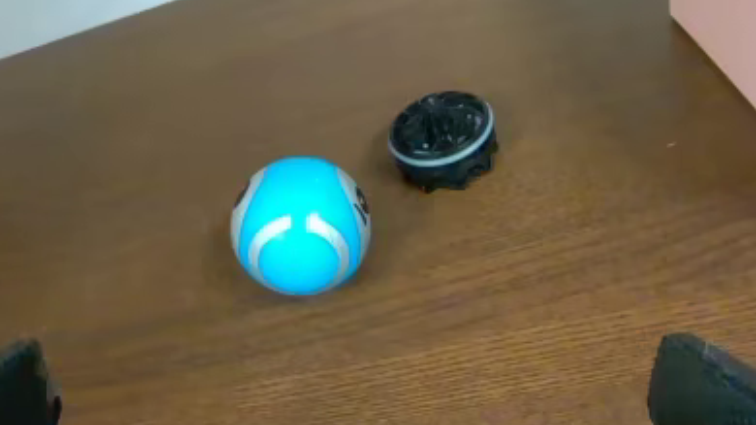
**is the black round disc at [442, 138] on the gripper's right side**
Yep

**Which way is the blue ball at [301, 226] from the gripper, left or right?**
Left

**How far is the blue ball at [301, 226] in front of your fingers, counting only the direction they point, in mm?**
140 millimetres

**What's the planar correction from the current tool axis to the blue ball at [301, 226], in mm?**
22 millimetres to the left / 66 millimetres down

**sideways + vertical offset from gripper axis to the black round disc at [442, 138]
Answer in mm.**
41 millimetres to the right / 57 millimetres down

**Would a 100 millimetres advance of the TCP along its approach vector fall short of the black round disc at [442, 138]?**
Yep

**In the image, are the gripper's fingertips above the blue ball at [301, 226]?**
Nope

